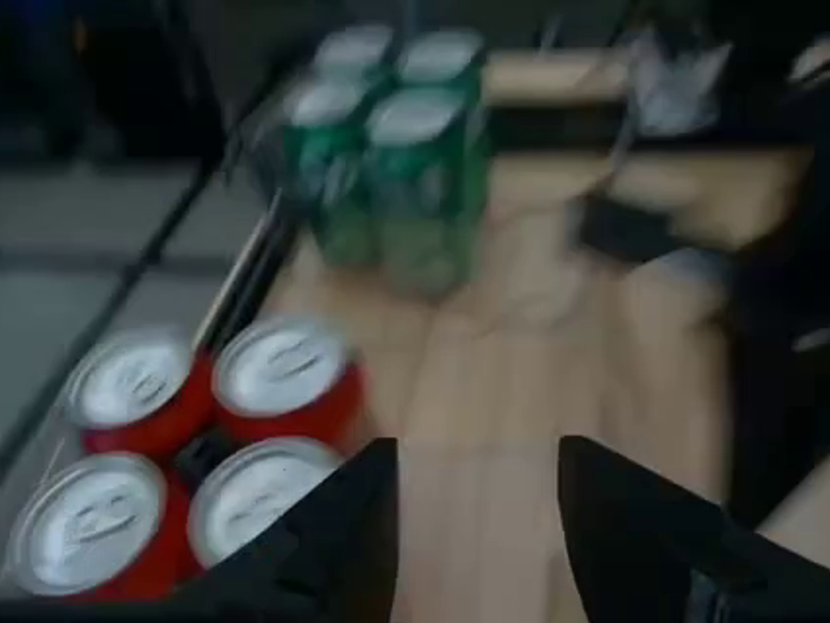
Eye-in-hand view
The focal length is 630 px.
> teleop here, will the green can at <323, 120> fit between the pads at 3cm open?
No.
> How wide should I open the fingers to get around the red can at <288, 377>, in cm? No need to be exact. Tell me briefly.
About 6cm.
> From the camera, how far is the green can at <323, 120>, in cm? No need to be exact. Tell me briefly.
37cm from the camera.
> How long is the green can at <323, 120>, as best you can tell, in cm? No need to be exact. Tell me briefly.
Best guess, 12cm.
